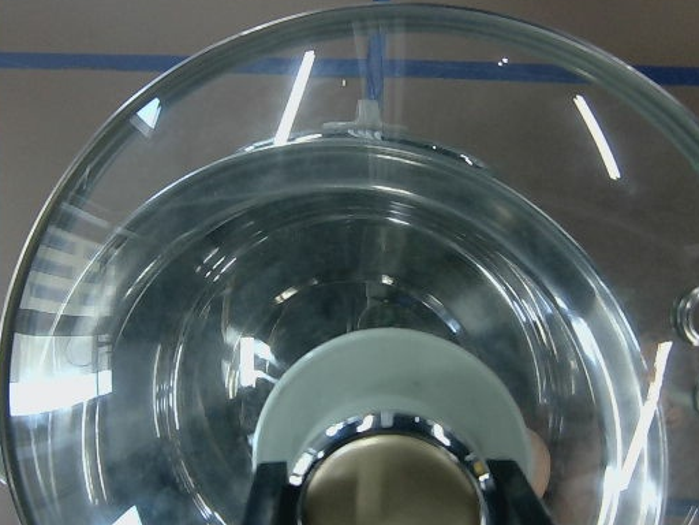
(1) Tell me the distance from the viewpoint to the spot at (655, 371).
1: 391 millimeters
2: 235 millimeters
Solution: 2: 235 millimeters
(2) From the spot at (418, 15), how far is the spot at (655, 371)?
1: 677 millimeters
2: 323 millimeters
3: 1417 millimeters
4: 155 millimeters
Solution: 4: 155 millimeters
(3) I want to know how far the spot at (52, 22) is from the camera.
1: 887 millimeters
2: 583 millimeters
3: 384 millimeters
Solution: 3: 384 millimeters
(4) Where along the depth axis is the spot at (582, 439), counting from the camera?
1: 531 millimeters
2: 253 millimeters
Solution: 2: 253 millimeters
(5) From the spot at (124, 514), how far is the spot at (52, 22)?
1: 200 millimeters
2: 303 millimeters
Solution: 2: 303 millimeters
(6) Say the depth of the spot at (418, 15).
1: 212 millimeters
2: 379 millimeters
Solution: 1: 212 millimeters
